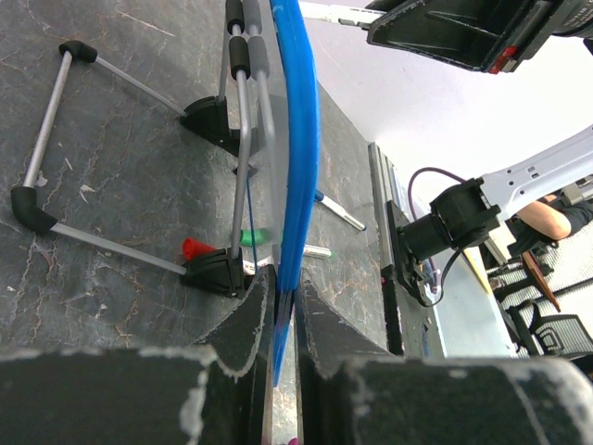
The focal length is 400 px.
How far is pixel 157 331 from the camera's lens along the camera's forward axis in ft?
0.73

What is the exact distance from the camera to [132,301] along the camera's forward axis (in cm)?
21.8

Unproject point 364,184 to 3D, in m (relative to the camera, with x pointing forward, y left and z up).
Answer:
(0.674, -0.114, 0.064)

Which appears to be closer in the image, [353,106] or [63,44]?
[63,44]

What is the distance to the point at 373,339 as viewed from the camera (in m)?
0.42

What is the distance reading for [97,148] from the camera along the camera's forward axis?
25.1cm

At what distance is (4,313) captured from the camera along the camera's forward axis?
167 mm

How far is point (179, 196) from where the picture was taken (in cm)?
29.1

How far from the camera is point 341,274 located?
0.44 metres

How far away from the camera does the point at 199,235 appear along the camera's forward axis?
0.29 metres

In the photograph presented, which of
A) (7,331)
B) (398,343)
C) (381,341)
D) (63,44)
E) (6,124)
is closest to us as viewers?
(7,331)

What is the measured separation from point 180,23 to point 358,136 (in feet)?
1.44

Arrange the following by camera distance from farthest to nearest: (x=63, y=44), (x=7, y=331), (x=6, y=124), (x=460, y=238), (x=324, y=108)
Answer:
(x=324, y=108) > (x=460, y=238) > (x=63, y=44) > (x=6, y=124) > (x=7, y=331)

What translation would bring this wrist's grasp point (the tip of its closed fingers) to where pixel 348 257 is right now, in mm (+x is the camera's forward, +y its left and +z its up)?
(327, -66, -22)

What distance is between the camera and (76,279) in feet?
0.65

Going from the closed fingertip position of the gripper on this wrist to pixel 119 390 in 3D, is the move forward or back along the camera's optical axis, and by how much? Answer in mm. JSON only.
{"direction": "back", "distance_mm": 116}

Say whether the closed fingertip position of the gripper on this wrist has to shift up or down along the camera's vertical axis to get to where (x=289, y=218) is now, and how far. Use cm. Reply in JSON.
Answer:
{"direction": "up", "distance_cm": 2.0}

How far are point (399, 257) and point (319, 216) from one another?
0.18 meters

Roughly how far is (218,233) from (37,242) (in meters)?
0.13

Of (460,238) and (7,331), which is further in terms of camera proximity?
(460,238)

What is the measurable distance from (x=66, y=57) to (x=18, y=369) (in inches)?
11.49

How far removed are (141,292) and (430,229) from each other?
479 millimetres

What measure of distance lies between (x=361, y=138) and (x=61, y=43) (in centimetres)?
61.0

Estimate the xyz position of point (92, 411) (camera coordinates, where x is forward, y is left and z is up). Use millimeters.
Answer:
(32, 16, -15)

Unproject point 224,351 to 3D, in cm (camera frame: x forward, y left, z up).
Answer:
(7.5, 1.3, -2.4)

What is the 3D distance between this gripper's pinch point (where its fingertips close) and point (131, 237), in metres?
0.13

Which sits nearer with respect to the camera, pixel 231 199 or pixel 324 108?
pixel 231 199
